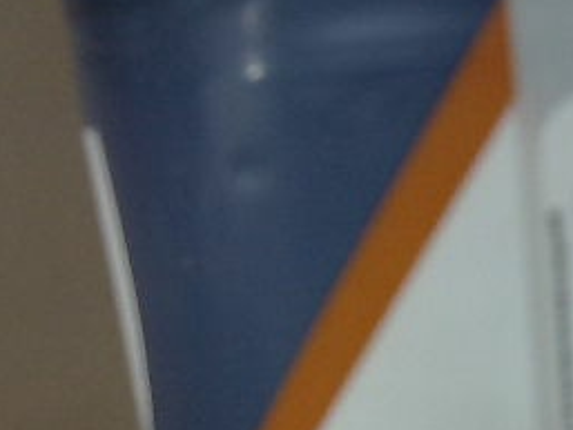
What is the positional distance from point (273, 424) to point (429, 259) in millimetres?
22

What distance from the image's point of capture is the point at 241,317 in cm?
9.7

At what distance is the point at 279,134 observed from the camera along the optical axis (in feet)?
0.30

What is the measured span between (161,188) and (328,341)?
0.90 inches

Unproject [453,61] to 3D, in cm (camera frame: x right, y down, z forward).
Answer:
(1.4, -1.3, 8.7)

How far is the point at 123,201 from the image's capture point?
0.11m

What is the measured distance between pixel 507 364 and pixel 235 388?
0.086 feet

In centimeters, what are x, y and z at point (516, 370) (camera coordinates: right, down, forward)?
(2.0, 1.4, 8.8)

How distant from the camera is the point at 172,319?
10.4cm

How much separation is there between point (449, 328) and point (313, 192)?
1.7 cm

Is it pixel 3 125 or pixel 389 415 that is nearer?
pixel 389 415

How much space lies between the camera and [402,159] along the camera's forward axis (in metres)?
0.09

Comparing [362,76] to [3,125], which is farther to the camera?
[3,125]

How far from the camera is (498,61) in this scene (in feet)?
0.28

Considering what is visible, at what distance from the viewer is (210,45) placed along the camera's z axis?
0.10 m

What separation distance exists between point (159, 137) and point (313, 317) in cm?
2.3

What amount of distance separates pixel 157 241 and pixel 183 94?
0.61 inches

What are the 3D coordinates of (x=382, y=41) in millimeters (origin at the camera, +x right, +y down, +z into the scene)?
(8, -15, 88)

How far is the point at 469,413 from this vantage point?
9.0 centimetres

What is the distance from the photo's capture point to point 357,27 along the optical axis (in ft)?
0.29
